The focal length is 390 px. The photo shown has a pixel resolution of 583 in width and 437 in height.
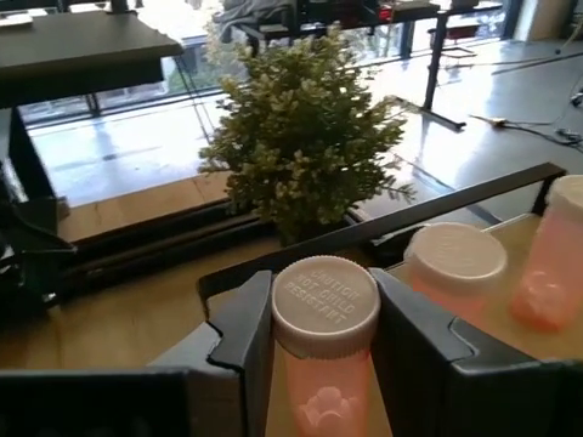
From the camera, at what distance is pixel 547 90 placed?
3.228 metres

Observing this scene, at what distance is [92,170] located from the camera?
2412mm

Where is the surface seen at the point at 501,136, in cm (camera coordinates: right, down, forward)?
(137.6, -53.9, 258.9)

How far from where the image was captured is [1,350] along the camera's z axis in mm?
336

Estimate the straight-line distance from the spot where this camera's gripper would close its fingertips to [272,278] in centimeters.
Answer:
1.8

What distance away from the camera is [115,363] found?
325 millimetres

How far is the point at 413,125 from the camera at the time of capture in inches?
109.47

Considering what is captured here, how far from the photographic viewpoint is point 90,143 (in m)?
2.727

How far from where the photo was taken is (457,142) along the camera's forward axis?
2.545m

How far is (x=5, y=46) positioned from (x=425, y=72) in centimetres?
345.3

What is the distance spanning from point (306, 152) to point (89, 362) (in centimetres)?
25.1

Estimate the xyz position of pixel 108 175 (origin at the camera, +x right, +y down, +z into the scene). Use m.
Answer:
(-1.107, -0.261, 2.352)

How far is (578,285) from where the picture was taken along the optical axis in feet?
0.504

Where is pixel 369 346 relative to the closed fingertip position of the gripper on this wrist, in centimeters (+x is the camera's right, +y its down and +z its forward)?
(1.0, 1.2, -1.7)

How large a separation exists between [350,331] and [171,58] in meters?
0.707

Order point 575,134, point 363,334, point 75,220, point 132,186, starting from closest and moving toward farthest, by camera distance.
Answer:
point 363,334 → point 75,220 → point 132,186 → point 575,134

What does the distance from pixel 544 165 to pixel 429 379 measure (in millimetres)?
194

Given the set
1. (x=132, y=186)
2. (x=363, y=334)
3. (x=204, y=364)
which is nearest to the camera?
(x=204, y=364)

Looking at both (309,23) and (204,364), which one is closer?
(204,364)

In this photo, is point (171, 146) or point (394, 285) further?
point (171, 146)

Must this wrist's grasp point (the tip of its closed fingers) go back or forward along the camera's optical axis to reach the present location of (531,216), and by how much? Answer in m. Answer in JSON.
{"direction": "forward", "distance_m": 0.123}

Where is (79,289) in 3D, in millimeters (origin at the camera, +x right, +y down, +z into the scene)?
(-210, 70, 384)

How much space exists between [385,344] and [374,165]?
25.6 centimetres

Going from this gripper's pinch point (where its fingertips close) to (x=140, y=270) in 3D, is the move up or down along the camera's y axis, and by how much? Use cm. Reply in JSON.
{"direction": "down", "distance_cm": 3.6}

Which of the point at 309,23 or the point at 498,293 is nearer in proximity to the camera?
the point at 498,293

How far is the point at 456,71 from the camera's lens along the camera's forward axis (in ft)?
11.989

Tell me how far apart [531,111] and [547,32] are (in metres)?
2.051
